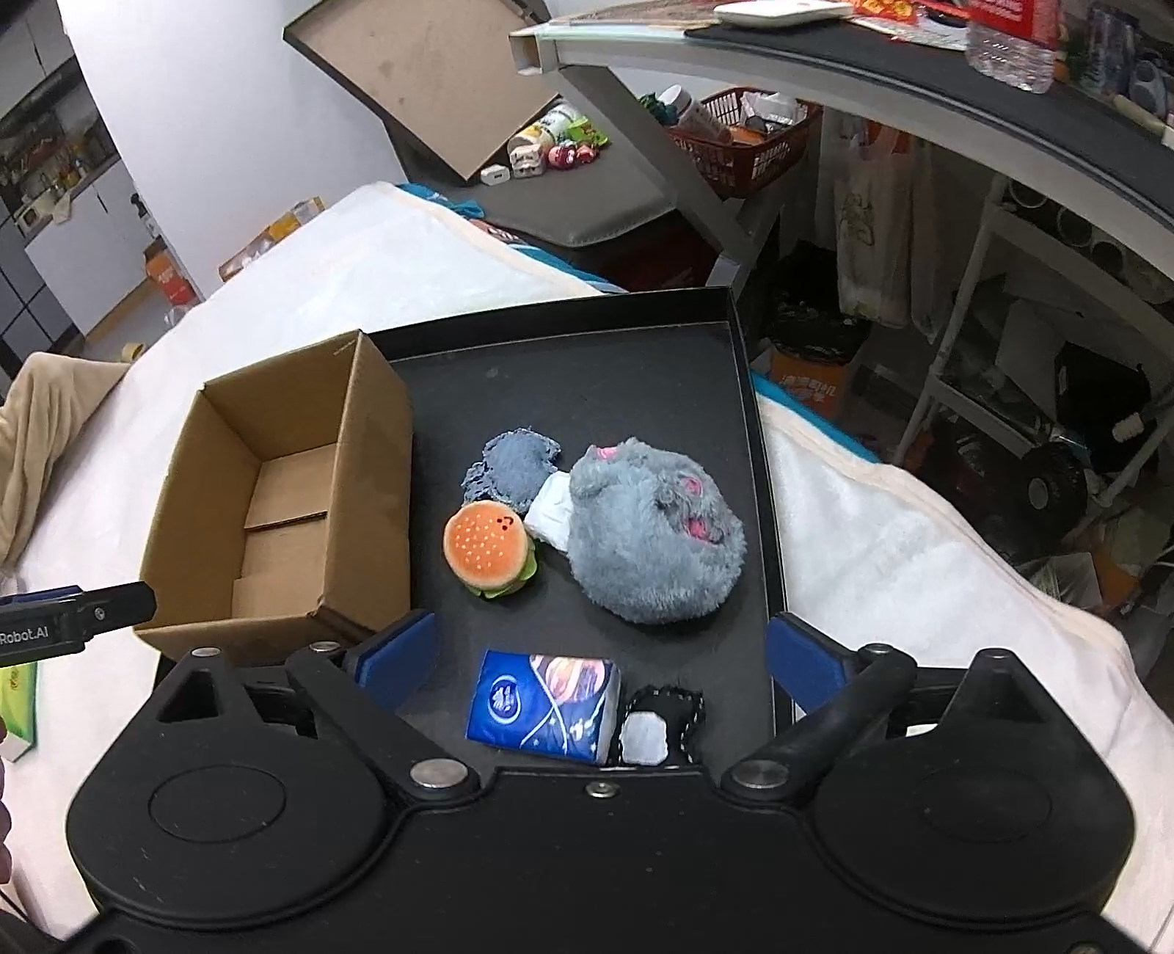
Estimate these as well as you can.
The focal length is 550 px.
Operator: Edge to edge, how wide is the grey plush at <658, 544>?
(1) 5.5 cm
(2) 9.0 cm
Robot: (2)
